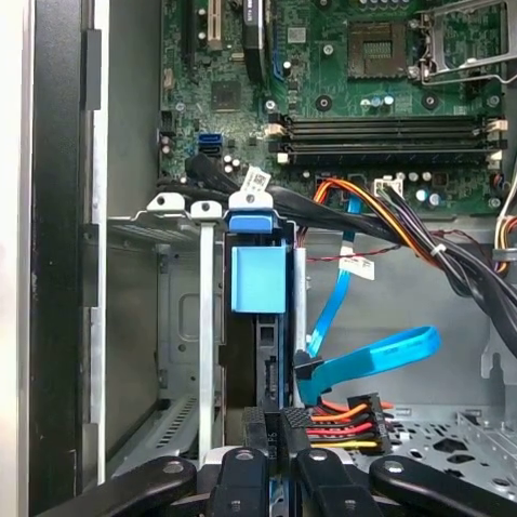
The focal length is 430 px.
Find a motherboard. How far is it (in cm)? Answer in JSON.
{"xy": [303, 89], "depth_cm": 31.1}
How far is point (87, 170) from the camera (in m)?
0.163
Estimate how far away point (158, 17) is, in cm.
31.7
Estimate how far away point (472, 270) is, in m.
0.241
